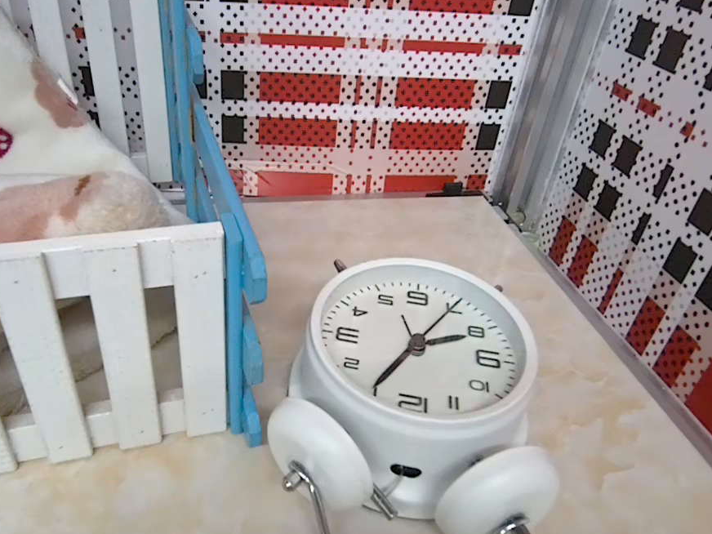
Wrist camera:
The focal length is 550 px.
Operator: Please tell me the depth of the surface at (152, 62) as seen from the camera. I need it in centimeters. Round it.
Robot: 40 centimeters
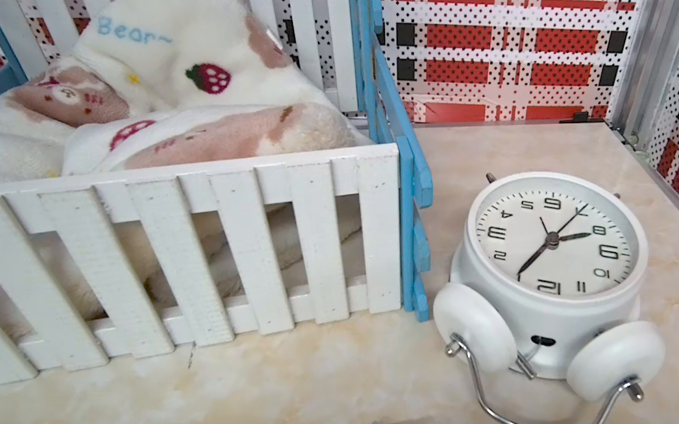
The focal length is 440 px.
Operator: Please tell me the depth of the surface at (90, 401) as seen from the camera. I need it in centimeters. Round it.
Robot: 25 centimeters
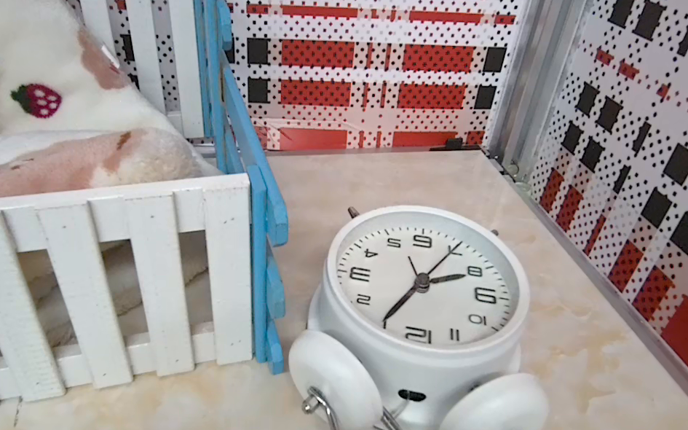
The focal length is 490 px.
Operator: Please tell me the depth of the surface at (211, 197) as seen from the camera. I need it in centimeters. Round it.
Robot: 20 centimeters
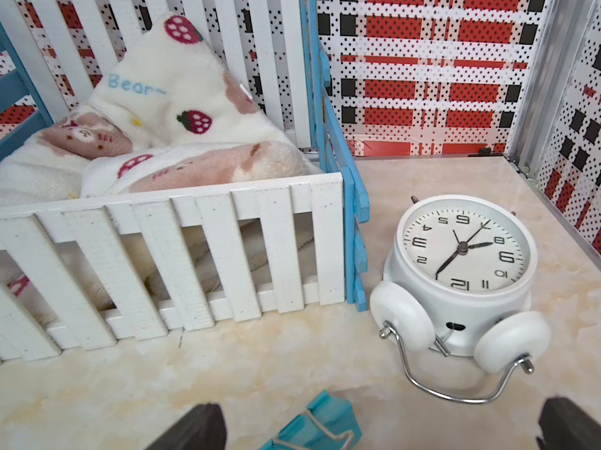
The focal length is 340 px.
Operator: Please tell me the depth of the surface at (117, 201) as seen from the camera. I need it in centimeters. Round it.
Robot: 21 centimeters
